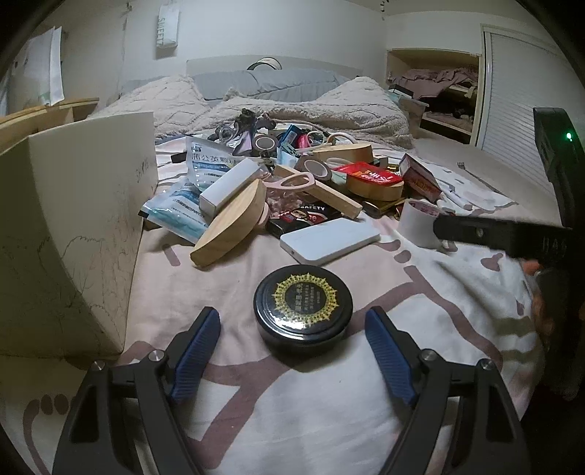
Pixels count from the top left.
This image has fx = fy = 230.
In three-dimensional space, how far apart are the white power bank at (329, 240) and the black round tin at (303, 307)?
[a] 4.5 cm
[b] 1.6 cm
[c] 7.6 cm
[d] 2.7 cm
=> c
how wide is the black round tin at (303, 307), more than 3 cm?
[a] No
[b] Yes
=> b
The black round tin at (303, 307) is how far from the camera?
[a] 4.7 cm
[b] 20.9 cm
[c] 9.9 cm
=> c
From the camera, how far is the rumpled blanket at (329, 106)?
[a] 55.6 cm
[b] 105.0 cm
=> a
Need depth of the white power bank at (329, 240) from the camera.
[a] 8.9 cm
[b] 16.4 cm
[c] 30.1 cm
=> b
